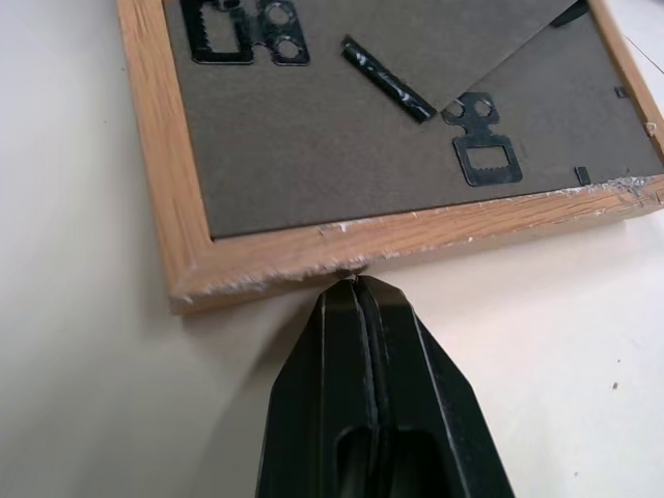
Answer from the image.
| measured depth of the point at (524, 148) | 11.7 cm |
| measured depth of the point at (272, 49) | 9.8 cm |
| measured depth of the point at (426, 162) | 10.2 cm |
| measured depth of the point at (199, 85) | 8.7 cm |
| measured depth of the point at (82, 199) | 9.7 cm |
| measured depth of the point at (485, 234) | 10.0 cm |
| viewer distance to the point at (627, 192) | 12.8 cm |
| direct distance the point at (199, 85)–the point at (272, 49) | 2.2 cm |
